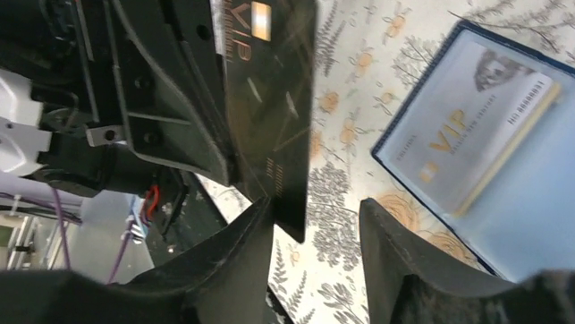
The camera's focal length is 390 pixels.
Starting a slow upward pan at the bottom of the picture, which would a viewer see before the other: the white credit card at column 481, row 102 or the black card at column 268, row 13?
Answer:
the white credit card
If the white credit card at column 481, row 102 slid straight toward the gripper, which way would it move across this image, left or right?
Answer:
left
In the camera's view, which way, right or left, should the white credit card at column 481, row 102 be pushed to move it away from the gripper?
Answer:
right
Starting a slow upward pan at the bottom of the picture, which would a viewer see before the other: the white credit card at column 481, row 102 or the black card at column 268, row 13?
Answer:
the white credit card
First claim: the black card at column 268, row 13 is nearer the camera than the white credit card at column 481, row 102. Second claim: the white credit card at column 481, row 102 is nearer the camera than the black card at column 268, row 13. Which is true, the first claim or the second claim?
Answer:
the first claim
